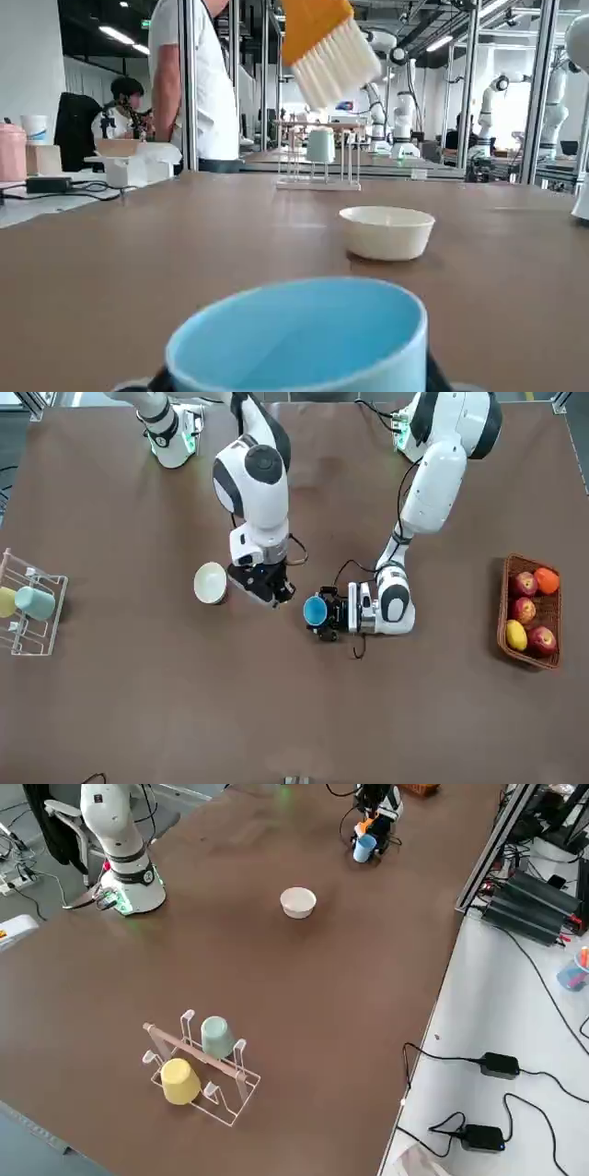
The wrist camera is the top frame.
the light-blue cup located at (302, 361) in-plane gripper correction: left by 0.2 cm / down by 0.2 cm
